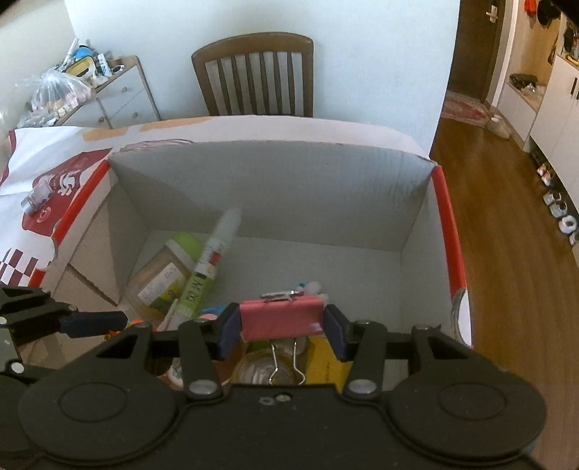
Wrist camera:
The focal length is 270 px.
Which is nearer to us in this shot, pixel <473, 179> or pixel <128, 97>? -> pixel <128, 97>
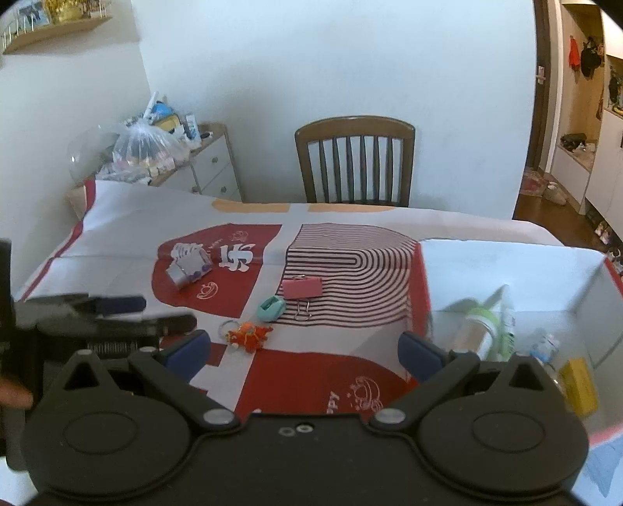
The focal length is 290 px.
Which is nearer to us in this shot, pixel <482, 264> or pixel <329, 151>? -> pixel <482, 264>
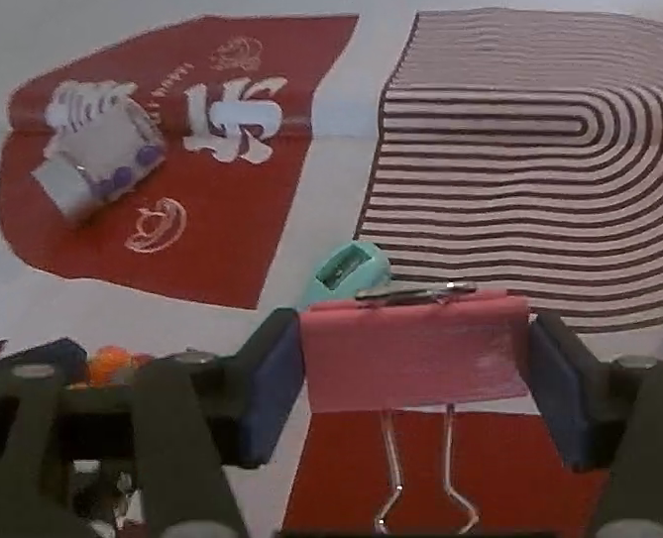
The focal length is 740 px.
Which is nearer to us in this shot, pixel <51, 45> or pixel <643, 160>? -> pixel <643, 160>
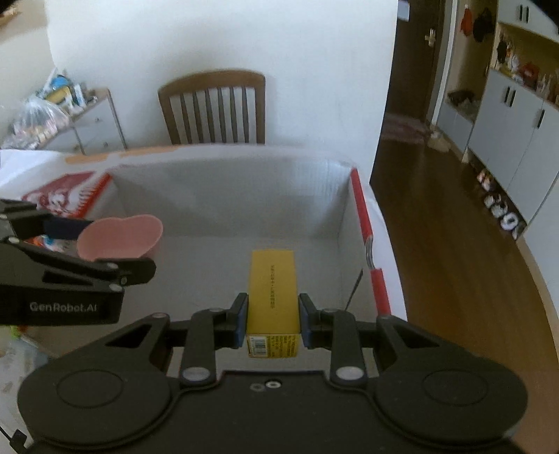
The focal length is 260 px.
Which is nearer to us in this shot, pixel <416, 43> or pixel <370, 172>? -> pixel <370, 172>
